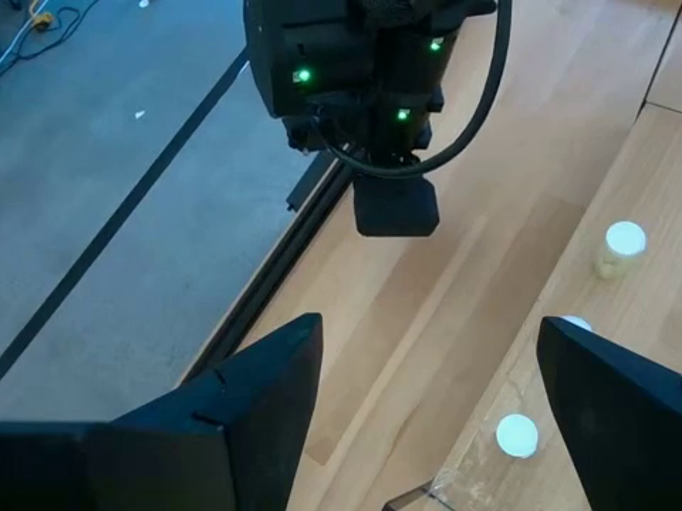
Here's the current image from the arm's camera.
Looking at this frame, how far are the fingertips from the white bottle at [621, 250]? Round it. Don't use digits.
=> twenty-seven centimetres
